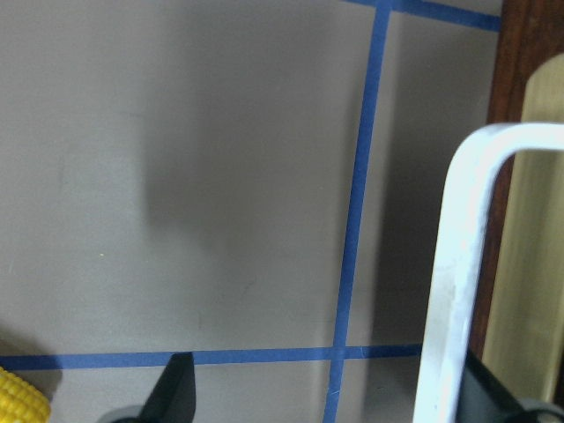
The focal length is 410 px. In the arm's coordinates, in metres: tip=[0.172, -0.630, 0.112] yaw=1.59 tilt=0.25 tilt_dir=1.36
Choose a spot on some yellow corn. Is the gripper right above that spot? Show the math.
Yellow corn: at (24, 404)
Going straight down, the gripper lands at: (260, 270)
Error right in the image ≈ -0.141 m
Error up in the image ≈ -0.057 m
Image right, in the arm's axes = (cos(yaw), sin(yaw)) = (cos(1.59), sin(1.59)) = (-0.019, 1.000)
Image up, in the arm's axes = (-sin(yaw), cos(yaw)) = (-1.000, -0.019)
Move = error right * image right + error up * image up = -0.141 * (-0.019, 1.000) + (-0.057) * (-1.000, -0.019) = (0.060, -0.140) m
New position = tip + move = (0.172, -0.630) + (0.060, -0.140) = (0.232, -0.770) m
Length of the move = sqrt(0.060^2 + (-0.140)^2) = 0.152 m
Lined up (within 0.02 m)? 0.152 >= 0.02, so no
